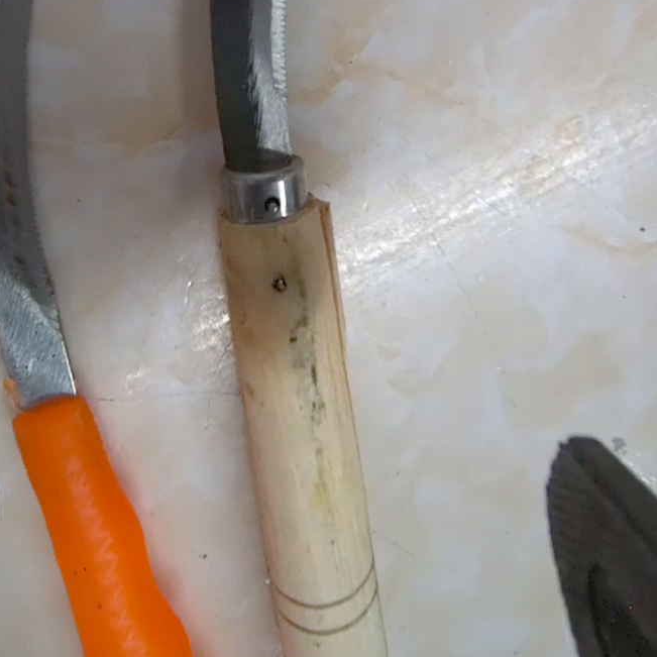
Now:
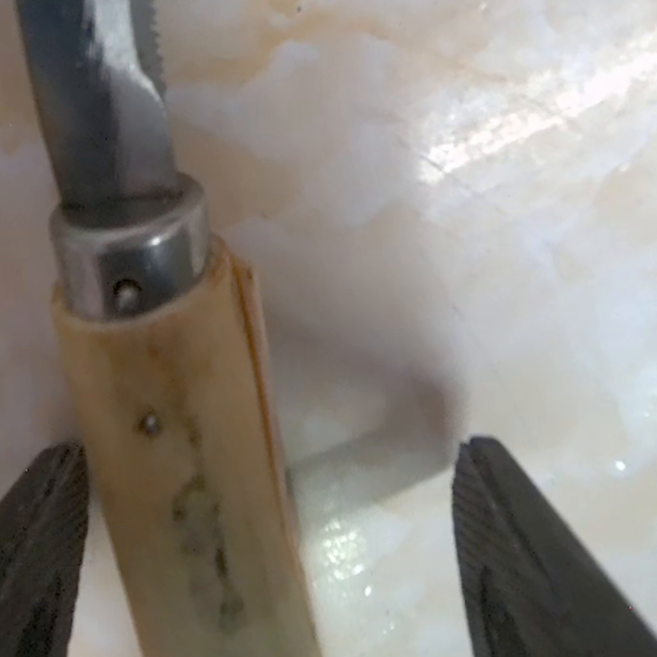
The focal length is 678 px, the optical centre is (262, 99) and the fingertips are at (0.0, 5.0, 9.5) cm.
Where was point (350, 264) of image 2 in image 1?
[378, 216]
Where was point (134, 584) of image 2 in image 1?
[260, 392]
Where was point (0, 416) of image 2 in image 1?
[161, 314]
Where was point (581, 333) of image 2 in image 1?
[516, 265]
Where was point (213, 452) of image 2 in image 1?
[313, 303]
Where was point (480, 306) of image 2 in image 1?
[454, 245]
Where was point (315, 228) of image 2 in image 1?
[357, 193]
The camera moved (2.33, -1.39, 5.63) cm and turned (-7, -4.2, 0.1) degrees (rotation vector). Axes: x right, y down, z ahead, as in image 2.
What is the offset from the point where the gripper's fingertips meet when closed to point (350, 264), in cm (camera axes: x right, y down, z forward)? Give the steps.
Same point in image 1: (378, 216)
Lens distortion: small
With the camera's turn undone = (378, 216) rotated by (7, 4.2, -0.1) degrees = (428, 133)
Parallax in y = 133 − 264 = -131 px
Pixels from centre = 133 − 99 = 34 px
Depth = (focal length × move down − pixels from centre × move ahead) ÷ parallax = (678 × (-1.39) − 34 × 5.63) ÷ (-131) = (-942.42 − 191.42) ÷ (-131) = -1133.84 ÷ (-131) = 8.7 cm
Right of the camera = (x − centre x) × depth ÷ focal length = (350 − 262) × 8.7 ÷ 678 = 1.1 cm
Down from the camera = (y − centre y) × depth ÷ focal length = (264 − 99) × 8.7 ÷ 678 = 2.1 cm
From the fingertips = (right, down, depth) − fingertips = (1.1, 2.1, 8.7) − (0.0, 5.0, 9.5) = (1.1, -2.9, -0.8) cm
Between the fingers? no
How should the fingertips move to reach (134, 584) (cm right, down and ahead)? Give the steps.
Same point in image 1: (260, 392)
Lens distortion: small
With the camera's turn undone = (260, 392) rotated by (7, 4.2, -0.1) degrees = (309, 299)
Parallax in y = 299 − 584 = -285 px
Pixels from centre = 299 − 99 = 200 px
Depth = (focal length × move down − pixels from centre × move ahead) ÷ parallax = (678 × (-1.39) − 200 × 5.63) ÷ (-285) = (-942.42 − 1126) ÷ (-285) = -2068.42 ÷ (-285) = 7.3 cm
Right of the camera ≈ -1.4 cm
Down from the camera ≈ 4.9 cm
From the fingertips = (right, down, depth) − fingertips = (-1.4, 4.9, 7.3) − (0.0, 5.0, 9.5) = (-1.4, -0.1, -2.2) cm
Between the fingers? maybe
